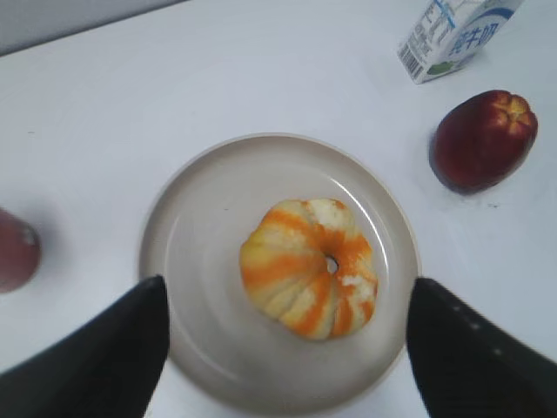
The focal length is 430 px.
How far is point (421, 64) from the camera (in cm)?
43.5
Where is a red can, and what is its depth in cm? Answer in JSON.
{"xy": [16, 248], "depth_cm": 31.5}
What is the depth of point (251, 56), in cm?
43.9
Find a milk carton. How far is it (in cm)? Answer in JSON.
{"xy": [454, 33], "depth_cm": 38.2}
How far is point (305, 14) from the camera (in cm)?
46.4
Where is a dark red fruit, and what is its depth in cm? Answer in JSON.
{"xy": [483, 140], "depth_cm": 35.0}
